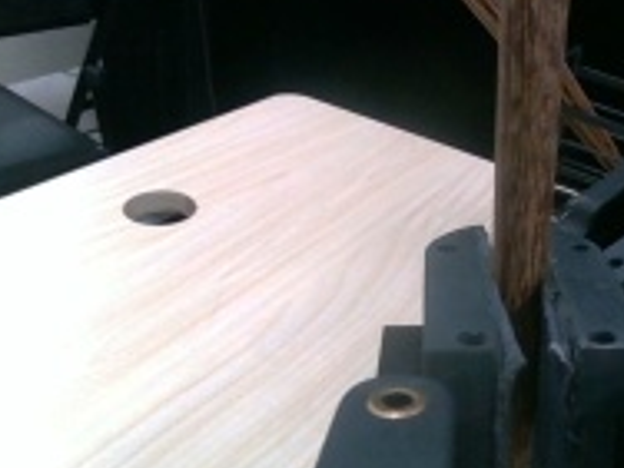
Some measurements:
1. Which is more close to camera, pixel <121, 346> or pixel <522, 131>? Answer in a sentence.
Of the two, pixel <121, 346> and pixel <522, 131>, the one nearest the camera is pixel <522, 131>.
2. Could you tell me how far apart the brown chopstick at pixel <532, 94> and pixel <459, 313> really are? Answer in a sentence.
The estimated distance from pixel <459, 313> to the brown chopstick at pixel <532, 94> is 2.7 centimeters.
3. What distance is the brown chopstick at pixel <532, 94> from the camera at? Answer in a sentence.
From where the picture was taken, the brown chopstick at pixel <532, 94> is about 7.8 centimeters away.
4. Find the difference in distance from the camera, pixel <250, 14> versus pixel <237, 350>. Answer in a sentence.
The distance from the camera to pixel <250, 14> minus the distance to pixel <237, 350> comes out to 112.2 centimeters.
